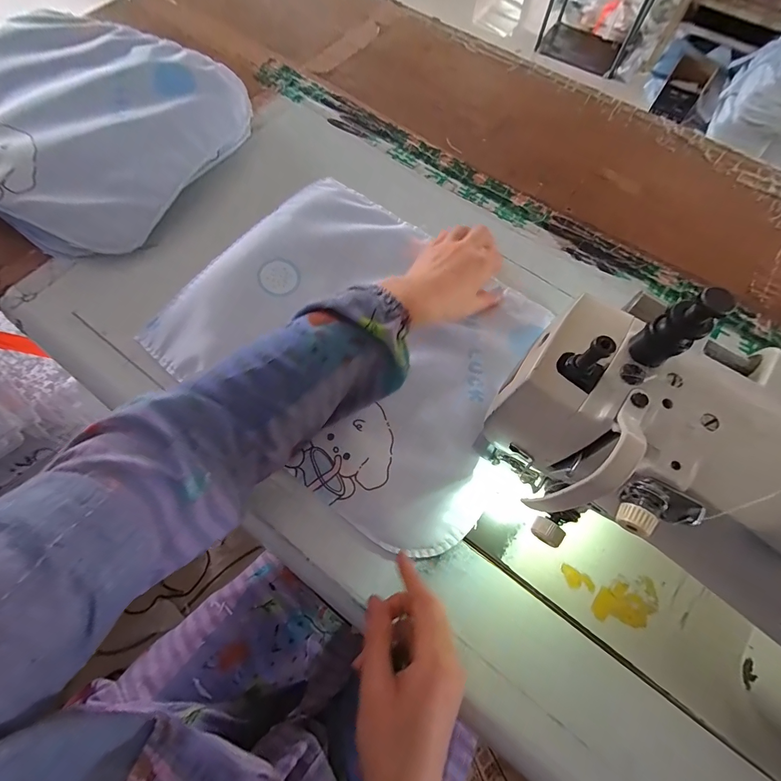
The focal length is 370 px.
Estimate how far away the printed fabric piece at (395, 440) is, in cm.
40.2
